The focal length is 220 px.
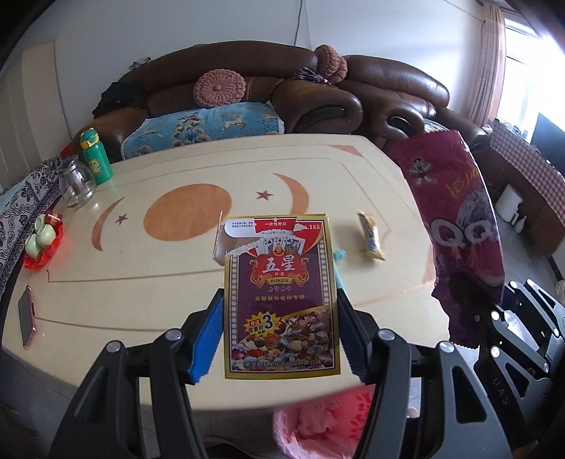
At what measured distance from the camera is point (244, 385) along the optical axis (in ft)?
0.726

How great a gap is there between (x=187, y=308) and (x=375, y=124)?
136.7 cm

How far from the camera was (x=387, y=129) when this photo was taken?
1.125 m

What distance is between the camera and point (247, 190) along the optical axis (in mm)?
489

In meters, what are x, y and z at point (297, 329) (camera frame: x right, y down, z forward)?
(0.008, 0.045, 0.099)

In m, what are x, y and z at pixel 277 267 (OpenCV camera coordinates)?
(-0.001, 0.015, 0.110)

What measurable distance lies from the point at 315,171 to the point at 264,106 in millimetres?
926

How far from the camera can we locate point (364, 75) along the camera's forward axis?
133.5 cm

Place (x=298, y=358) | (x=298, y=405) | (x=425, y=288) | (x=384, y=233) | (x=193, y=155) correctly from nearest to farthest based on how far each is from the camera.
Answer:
(x=298, y=358) → (x=298, y=405) → (x=425, y=288) → (x=384, y=233) → (x=193, y=155)

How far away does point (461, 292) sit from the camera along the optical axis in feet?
0.374

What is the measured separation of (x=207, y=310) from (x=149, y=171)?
65.3 centimetres

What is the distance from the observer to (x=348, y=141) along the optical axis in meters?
0.720

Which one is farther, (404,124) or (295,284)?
(404,124)

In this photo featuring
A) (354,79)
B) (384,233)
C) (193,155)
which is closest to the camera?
(384,233)

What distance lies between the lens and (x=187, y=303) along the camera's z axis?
29.5 cm

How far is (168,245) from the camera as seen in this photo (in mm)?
370

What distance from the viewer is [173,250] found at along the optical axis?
0.362m

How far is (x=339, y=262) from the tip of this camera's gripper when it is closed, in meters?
0.245

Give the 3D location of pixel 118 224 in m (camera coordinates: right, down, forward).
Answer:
(-0.383, -0.033, 0.408)

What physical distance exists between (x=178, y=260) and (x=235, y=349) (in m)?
0.297

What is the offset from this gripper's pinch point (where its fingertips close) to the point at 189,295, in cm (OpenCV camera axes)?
(-13.9, 5.4, 17.4)

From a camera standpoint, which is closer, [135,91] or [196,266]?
[196,266]

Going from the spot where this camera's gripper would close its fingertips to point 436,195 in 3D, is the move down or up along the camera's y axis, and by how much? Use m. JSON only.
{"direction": "up", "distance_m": 0.060}

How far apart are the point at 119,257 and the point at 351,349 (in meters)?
0.440

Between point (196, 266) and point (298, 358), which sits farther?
point (196, 266)

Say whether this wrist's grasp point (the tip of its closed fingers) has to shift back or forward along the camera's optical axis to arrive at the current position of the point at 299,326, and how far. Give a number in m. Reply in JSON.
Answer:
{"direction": "back", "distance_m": 0.031}

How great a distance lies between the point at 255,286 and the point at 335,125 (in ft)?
4.016
